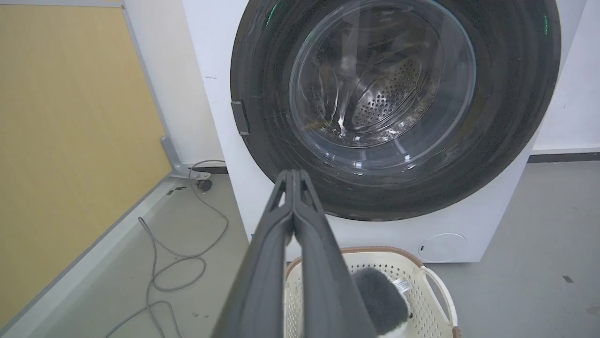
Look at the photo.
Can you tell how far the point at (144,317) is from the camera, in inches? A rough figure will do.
Roughly 23 inches.

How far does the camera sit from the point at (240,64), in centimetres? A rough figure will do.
It's about 37 centimetres away.

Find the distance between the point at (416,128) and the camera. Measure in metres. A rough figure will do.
Roughly 0.45 metres from the viewpoint.

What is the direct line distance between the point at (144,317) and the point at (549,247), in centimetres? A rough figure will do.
My estimate is 115 centimetres.

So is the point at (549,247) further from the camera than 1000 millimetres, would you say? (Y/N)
N

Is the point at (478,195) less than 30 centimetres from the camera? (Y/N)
N

